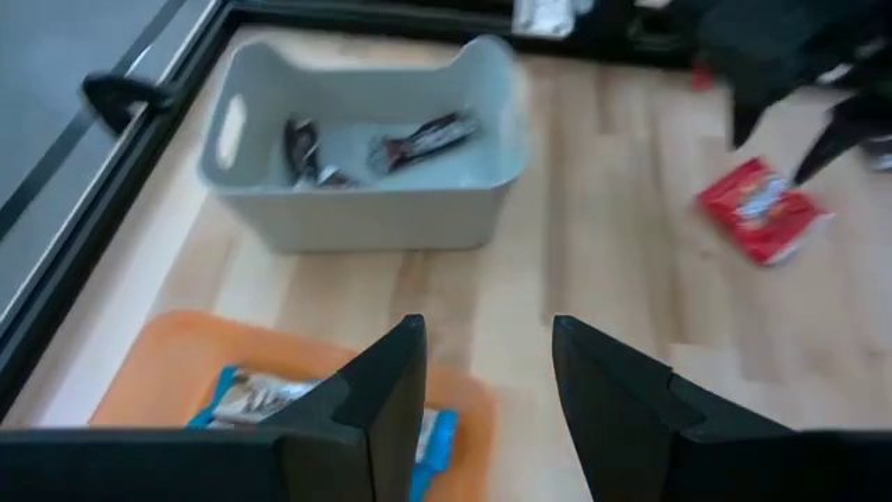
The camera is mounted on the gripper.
Q: Report fingertip-to-red candy at (770,229) range.
A: 32.9 cm in a straight line.
